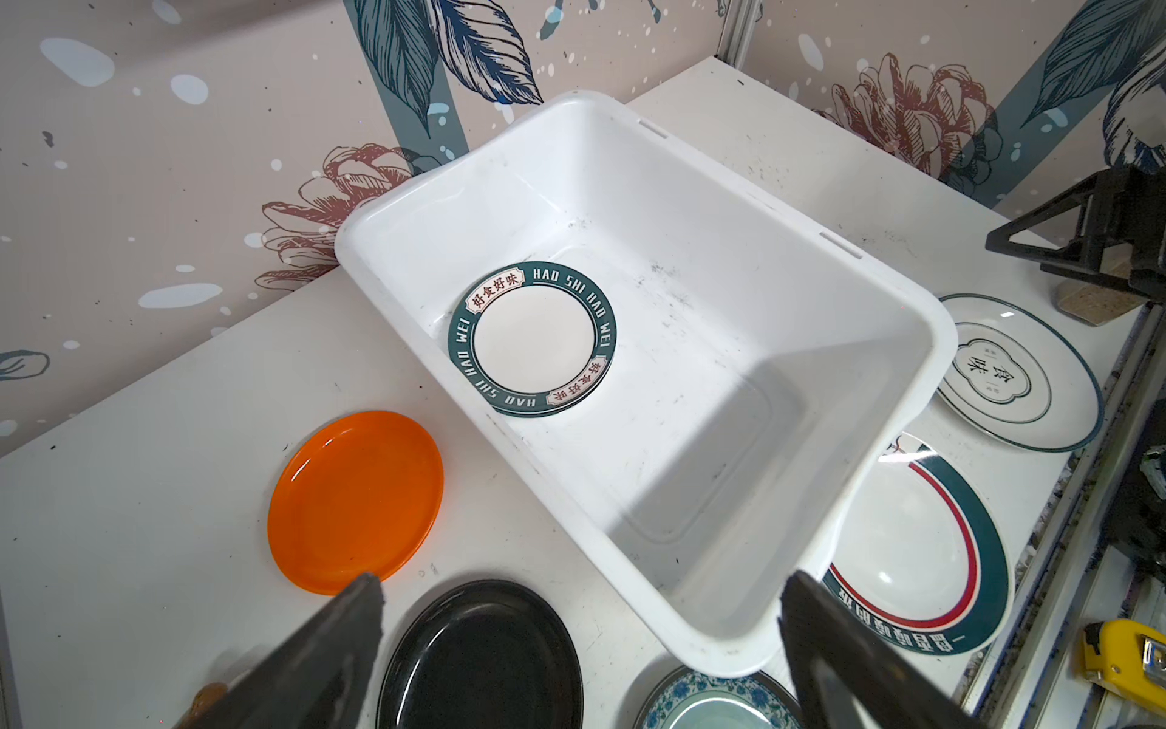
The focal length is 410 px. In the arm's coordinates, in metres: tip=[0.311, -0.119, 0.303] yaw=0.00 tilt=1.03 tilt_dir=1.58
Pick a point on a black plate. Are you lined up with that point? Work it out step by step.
Black plate: at (483, 666)
Going straight down, the gripper lands at: (580, 622)
Gap right in the image: about -0.077 m
Gap up in the image: about -0.027 m
Image right, in the arm's axes = (cos(yaw), sin(yaw)) = (cos(0.00), sin(0.00)) = (1.000, 0.000)
Image up, in the arm's axes = (-sin(yaw), cos(yaw)) = (0.000, 1.000)
Move = gap right * image right + gap up * image up = -0.077 * (1.000, 0.000) + (-0.027) * (0.000, 1.000) = (-0.077, -0.027) m
Goal = tip + move = (0.311, -0.119) + (-0.077, -0.027) = (0.234, -0.146) m
Distance to move = sqrt((-0.077)^2 + (-0.027)^2) = 0.082 m
Lined up (within 0.02 m)? 0.082 >= 0.02, so no
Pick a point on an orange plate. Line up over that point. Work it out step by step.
Orange plate: at (358, 489)
Going straight down, the gripper lands at: (580, 622)
Gap right in the image: about -0.206 m
Gap up in the image: about 0.101 m
Image right, in the arm's axes = (cos(yaw), sin(yaw)) = (cos(0.00), sin(0.00)) = (1.000, 0.000)
Image up, in the arm's axes = (-sin(yaw), cos(yaw)) = (0.000, 1.000)
Move = gap right * image right + gap up * image up = -0.206 * (1.000, 0.000) + 0.101 * (0.000, 1.000) = (-0.206, 0.101) m
Goal = tip + move = (0.311, -0.119) + (-0.206, 0.101) = (0.105, -0.018) m
Distance to move = sqrt((-0.206)^2 + 0.101^2) = 0.229 m
Lined up before moving (within 0.02 m)? 0.229 >= 0.02, so no
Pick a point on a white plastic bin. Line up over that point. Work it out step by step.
White plastic bin: at (783, 350)
Going straight down, the gripper lands at: (580, 622)
Gap right in the image: about 0.217 m
Gap up in the image: about 0.227 m
Image right, in the arm's axes = (cos(yaw), sin(yaw)) = (cos(0.00), sin(0.00)) = (1.000, 0.000)
Image up, in the arm's axes = (-sin(yaw), cos(yaw)) = (0.000, 1.000)
Move = gap right * image right + gap up * image up = 0.217 * (1.000, 0.000) + 0.227 * (0.000, 1.000) = (0.217, 0.227) m
Goal = tip + move = (0.311, -0.119) + (0.217, 0.227) = (0.528, 0.108) m
Distance to move = sqrt(0.217^2 + 0.227^2) = 0.314 m
Lined up before moving (within 0.02 m)? 0.314 >= 0.02, so no
